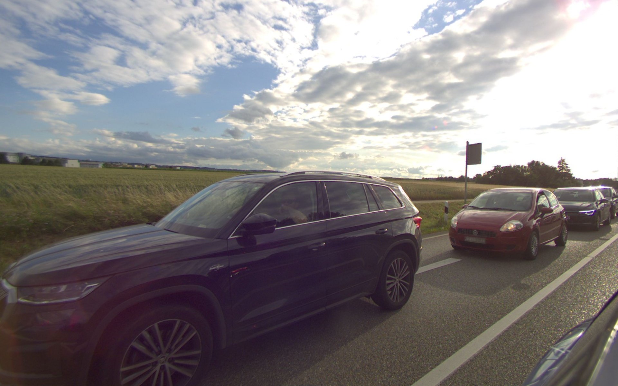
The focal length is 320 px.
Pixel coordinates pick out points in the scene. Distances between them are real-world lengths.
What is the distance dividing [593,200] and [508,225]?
7455 millimetres

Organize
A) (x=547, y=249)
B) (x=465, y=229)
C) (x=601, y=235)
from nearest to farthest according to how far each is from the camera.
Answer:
(x=465, y=229) → (x=547, y=249) → (x=601, y=235)

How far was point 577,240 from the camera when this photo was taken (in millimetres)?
8617

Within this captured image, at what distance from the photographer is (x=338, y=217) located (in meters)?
3.14

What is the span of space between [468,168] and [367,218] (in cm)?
1454

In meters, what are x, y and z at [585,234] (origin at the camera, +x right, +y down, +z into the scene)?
(8.52, 1.32, 9.72)

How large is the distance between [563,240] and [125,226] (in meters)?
9.73

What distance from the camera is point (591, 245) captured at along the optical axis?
789 centimetres

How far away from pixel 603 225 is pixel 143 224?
15.6 meters

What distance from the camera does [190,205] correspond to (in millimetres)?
3619

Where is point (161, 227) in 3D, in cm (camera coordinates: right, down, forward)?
(-137, 35, 306)

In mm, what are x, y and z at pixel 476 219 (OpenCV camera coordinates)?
(3709, 618, 6894)

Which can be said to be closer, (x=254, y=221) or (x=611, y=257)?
(x=254, y=221)

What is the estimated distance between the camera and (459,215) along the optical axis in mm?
7379

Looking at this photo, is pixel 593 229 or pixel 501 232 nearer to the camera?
pixel 501 232

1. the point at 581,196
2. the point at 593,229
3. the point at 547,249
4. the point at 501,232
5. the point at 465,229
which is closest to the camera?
the point at 501,232

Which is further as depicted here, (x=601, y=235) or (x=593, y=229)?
(x=593, y=229)

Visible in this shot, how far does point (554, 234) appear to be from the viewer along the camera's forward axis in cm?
718

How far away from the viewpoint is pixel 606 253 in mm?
6882

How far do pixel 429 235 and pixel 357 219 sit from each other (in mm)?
7176

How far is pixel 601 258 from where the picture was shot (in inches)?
255

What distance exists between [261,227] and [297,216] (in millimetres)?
929

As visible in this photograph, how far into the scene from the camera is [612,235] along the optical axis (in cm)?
946
